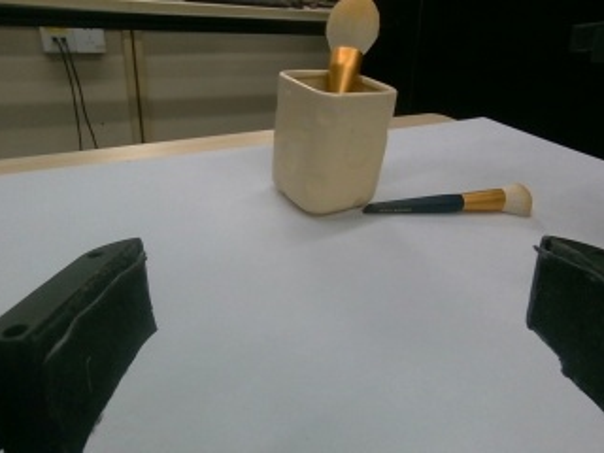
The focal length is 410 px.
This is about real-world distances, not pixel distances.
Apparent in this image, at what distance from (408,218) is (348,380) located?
199 mm

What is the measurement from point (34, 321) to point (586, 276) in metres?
0.10

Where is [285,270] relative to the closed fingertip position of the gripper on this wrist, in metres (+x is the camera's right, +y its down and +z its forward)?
(-0.020, 0.024, 0.181)

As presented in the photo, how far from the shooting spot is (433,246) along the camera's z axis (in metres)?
0.34

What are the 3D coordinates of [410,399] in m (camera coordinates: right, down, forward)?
(0.056, 0.089, 0.211)

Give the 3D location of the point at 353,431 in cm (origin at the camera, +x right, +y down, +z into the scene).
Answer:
(2.4, 9.7, 19.3)

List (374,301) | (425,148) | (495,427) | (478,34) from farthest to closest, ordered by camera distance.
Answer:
(478,34) > (425,148) > (374,301) > (495,427)

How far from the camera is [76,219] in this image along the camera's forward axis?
1.054 feet

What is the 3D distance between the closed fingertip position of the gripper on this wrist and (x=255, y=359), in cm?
13.3

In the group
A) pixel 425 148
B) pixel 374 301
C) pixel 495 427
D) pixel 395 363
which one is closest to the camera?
pixel 495 427

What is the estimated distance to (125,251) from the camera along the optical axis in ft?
0.28

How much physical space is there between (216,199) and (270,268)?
0.11 meters

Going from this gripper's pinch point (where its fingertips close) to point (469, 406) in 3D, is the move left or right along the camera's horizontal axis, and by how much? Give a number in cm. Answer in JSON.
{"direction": "right", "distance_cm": 7.8}

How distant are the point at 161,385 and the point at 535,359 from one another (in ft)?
0.70

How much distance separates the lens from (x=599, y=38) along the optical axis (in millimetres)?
293

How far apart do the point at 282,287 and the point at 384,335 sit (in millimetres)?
74

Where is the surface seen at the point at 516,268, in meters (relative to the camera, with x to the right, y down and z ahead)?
(0.171, 0.034, 0.327)

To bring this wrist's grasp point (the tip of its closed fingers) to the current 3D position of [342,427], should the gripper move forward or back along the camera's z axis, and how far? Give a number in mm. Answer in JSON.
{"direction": "forward", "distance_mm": 81}

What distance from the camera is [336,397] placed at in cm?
20.8

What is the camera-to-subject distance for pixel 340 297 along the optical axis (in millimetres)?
275

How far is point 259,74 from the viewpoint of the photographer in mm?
1653

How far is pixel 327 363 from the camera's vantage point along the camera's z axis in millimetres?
227

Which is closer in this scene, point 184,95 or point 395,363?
point 395,363

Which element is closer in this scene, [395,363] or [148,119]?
[395,363]

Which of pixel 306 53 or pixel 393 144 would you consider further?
pixel 306 53

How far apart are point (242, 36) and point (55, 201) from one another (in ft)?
4.54

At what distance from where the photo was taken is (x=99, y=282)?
0.246ft
